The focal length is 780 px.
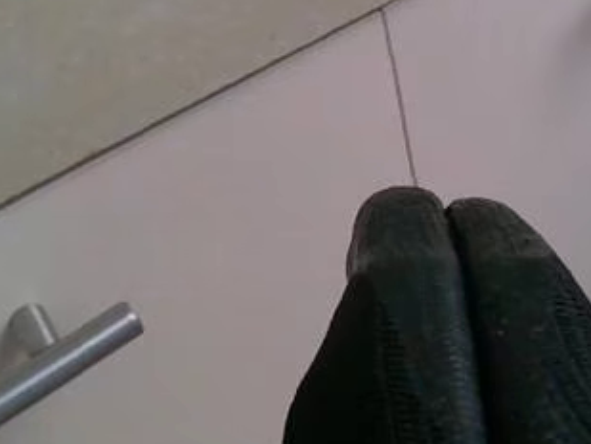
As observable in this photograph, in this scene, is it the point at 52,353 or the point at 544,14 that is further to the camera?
the point at 544,14

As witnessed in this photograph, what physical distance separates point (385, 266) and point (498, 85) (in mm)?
289

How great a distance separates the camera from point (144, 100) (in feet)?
0.764

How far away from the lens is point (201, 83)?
0.793 feet

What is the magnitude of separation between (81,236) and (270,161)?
0.069 m

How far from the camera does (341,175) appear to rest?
1.011 feet

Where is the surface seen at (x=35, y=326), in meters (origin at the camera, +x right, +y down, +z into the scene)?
(-0.078, 0.031, 0.251)

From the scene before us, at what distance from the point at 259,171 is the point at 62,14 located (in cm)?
9.6

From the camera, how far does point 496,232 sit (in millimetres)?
81

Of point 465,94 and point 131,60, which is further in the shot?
point 465,94

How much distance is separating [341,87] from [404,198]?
0.197m

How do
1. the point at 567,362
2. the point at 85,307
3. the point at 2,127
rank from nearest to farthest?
1. the point at 567,362
2. the point at 2,127
3. the point at 85,307

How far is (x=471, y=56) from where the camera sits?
1.059ft

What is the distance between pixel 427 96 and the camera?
0.318 m

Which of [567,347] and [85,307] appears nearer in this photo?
[567,347]

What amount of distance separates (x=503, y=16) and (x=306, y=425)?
292 mm

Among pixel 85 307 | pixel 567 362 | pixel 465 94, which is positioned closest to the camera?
pixel 567 362

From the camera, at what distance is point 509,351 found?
0.064 meters

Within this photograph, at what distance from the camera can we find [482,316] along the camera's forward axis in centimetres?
6.8

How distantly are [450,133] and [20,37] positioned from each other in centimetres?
19.3

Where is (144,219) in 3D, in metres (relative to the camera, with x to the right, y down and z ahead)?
(-0.048, -0.001, 0.261)

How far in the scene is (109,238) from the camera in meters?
0.257

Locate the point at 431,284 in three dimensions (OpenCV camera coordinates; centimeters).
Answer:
(1.2, 0.6, 7.1)
